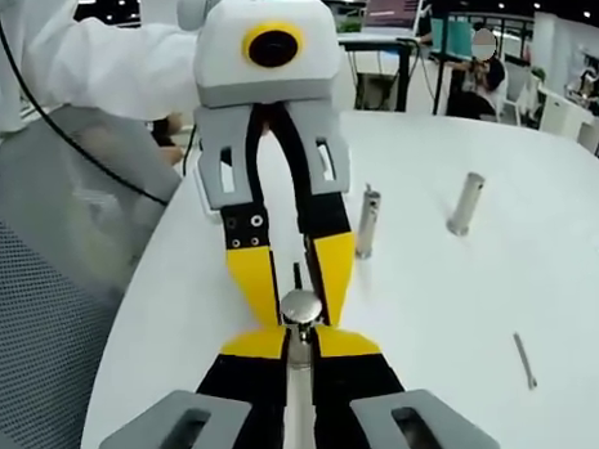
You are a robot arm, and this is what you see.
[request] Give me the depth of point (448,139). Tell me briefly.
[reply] Point (448,139) has a depth from the camera of 17.8in.
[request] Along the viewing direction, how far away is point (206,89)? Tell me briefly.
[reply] The camera sees point (206,89) at a depth of 4.8in.
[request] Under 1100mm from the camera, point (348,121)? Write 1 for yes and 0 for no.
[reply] 1
